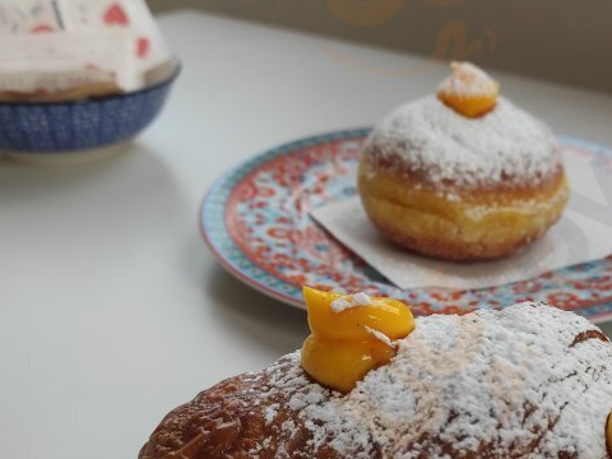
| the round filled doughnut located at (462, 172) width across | 3.3in |
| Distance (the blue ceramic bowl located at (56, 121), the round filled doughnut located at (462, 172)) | 7.7in |
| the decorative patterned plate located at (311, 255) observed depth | 24.4in |
